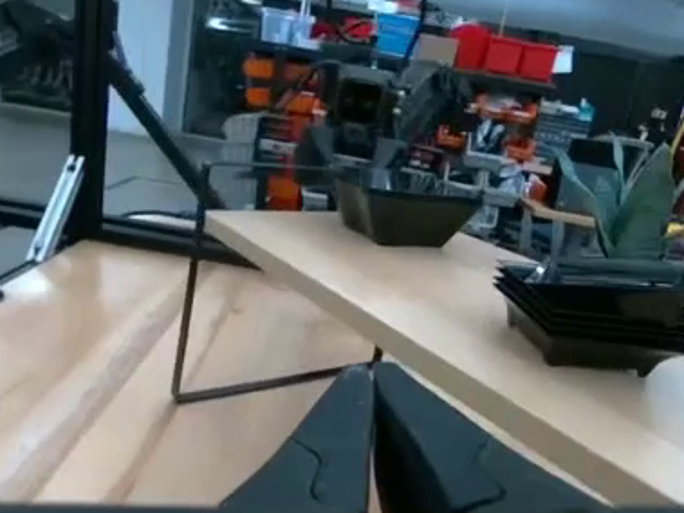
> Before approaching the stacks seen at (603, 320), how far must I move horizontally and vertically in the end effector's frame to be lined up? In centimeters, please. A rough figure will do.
Right by 11 centimeters, down by 4 centimeters
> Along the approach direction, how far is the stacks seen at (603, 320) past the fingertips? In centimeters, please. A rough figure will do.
12 centimeters
